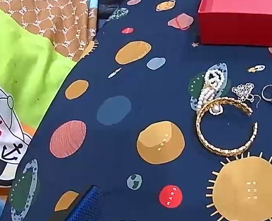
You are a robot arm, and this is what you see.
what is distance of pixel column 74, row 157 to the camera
Roughly 24.7 centimetres from the viewpoint.
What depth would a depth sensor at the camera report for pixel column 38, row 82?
Roughly 37.7 centimetres from the viewpoint.
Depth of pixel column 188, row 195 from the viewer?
Estimated at 18.7 centimetres.
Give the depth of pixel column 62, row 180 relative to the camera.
About 23.2 centimetres from the camera.
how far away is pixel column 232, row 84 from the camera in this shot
Estimated at 25.1 centimetres.
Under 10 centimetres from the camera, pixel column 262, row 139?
No.
